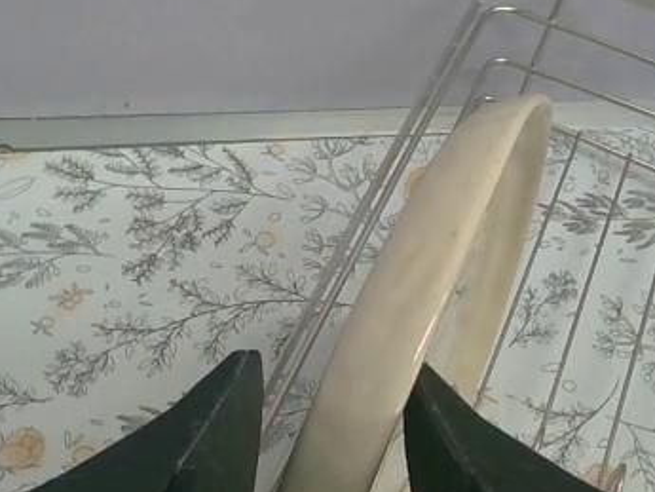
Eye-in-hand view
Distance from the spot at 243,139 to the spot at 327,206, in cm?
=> 6.0
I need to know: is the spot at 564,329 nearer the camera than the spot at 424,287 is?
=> no
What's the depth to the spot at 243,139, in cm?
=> 40.0
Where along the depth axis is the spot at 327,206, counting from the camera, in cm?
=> 38.3
